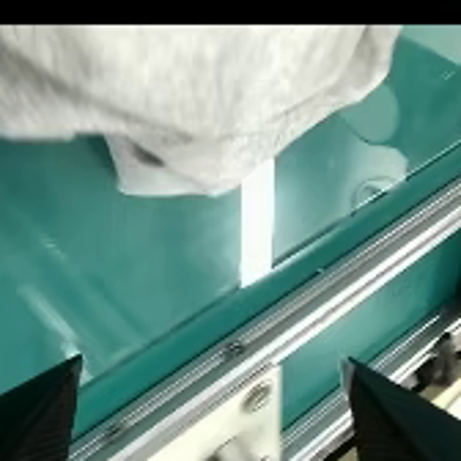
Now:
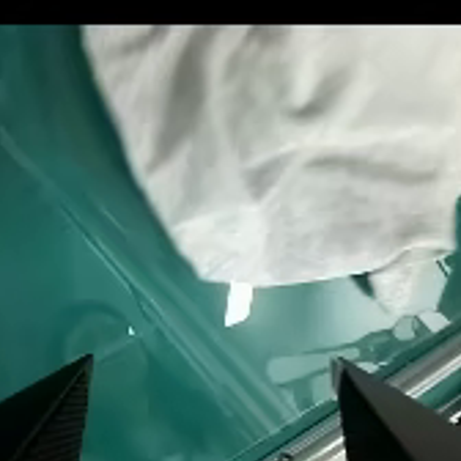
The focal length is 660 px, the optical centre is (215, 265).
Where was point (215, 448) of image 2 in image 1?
out of view
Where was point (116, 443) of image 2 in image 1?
out of view
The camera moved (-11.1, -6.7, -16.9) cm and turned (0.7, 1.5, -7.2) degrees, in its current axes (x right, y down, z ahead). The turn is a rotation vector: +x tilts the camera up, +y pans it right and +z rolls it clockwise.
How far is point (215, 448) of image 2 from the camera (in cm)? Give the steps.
Same point in image 1: out of view, so can't triangulate
Estimated depth ≈ 42.6 cm
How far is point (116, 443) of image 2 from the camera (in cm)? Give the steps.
Same point in image 1: out of view, so can't triangulate
Estimated depth ≈ 35.3 cm
